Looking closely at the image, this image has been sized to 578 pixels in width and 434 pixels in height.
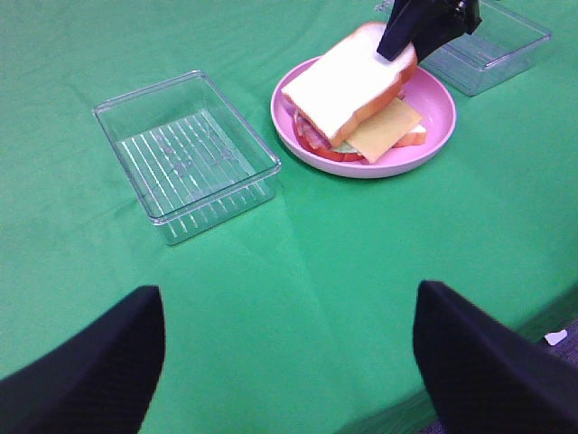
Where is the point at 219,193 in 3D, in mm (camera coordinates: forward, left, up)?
(413, 63, 3)

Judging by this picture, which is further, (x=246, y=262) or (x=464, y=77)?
(x=464, y=77)

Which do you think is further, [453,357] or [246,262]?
[246,262]

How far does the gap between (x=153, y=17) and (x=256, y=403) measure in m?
0.614

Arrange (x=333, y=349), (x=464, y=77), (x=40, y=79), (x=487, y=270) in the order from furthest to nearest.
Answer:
(x=40, y=79) → (x=464, y=77) → (x=487, y=270) → (x=333, y=349)

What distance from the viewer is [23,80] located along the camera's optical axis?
61.2 centimetres

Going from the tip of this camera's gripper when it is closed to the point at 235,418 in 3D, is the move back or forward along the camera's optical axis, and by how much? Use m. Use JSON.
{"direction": "forward", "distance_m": 0.211}

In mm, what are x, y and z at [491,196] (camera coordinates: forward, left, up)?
(466, -212, 1)

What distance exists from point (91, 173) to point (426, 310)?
463 millimetres

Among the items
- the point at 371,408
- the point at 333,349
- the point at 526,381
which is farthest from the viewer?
the point at 333,349

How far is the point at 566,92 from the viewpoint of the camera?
575mm

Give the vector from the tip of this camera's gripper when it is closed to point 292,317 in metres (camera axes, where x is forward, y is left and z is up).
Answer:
(0.261, -0.004, -0.071)

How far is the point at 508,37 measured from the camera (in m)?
0.625

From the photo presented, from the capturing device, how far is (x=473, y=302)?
38.9 centimetres

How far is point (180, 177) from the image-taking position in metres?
0.488

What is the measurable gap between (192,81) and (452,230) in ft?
1.109

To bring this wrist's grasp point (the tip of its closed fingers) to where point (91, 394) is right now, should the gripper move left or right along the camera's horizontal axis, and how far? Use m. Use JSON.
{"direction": "left", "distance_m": 0.034}

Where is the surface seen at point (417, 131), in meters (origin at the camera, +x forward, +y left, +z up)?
(0.501, -0.146, 0.074)

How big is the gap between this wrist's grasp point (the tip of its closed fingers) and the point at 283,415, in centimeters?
24.8

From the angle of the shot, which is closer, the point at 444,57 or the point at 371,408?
the point at 371,408

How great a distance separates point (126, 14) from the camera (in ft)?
2.386

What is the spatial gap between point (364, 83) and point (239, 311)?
263mm

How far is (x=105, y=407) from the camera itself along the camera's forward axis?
8.5 centimetres

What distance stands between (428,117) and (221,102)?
0.801ft

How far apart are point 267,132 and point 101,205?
202mm

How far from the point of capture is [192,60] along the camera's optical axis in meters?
0.639

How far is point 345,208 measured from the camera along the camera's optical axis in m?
0.459
